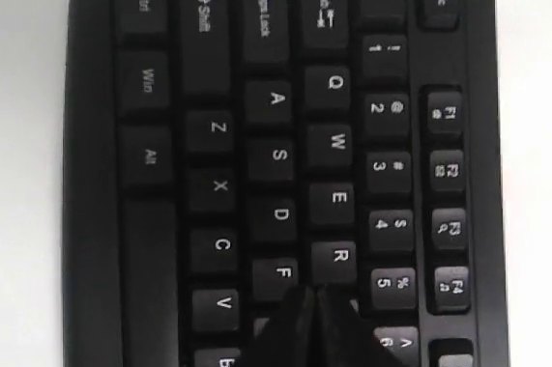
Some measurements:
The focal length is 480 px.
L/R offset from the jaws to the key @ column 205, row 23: Left: 3.3 centimetres.
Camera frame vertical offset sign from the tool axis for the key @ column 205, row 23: Up.
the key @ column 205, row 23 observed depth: 14.8 centimetres.
